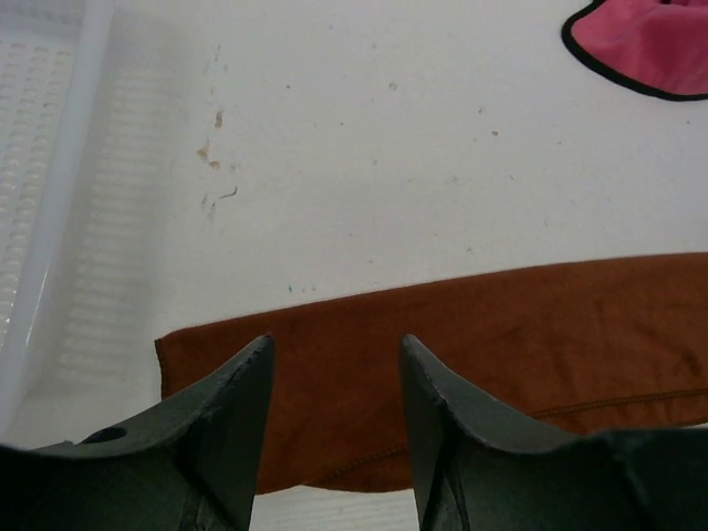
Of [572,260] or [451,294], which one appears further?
[572,260]

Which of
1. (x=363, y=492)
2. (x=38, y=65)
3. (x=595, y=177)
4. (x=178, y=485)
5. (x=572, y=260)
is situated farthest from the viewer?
(x=595, y=177)

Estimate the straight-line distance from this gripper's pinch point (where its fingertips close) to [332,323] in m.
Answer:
0.184

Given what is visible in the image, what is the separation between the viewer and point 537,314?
36.9cm

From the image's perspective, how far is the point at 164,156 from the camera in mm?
339

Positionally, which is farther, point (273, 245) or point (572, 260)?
point (572, 260)

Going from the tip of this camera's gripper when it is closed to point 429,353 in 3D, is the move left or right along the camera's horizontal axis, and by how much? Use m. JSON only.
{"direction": "right", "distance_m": 0.027}

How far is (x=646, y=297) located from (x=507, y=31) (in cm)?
30.4

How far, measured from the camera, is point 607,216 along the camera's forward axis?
42.0 cm

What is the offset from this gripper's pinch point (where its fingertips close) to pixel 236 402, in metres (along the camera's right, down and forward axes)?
(-0.020, 0.006, -0.051)

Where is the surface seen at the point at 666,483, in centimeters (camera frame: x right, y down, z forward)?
(2.2, 1.6, 3.1)

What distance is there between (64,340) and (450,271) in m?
0.294

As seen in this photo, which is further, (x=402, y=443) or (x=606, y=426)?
(x=606, y=426)

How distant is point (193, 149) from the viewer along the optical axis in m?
0.345

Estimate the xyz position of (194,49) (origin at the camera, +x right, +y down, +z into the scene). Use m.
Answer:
(-0.144, -0.189, 0.367)

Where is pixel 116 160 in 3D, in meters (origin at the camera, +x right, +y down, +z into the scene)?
(-0.189, -0.083, 0.330)

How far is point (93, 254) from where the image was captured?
310 millimetres

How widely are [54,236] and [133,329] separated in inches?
4.33

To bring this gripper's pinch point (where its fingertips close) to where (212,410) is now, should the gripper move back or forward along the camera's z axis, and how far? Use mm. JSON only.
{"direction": "back", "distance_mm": 65}

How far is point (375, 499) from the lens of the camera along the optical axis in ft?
1.022

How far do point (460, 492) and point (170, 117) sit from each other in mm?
364

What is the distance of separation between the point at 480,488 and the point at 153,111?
37.7 cm

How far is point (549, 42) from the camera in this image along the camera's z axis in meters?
0.460

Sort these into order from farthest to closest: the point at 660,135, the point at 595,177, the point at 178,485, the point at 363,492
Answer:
the point at 660,135, the point at 595,177, the point at 363,492, the point at 178,485

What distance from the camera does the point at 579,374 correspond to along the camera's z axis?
0.364m

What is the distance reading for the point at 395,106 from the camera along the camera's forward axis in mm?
397

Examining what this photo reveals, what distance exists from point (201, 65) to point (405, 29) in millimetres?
199
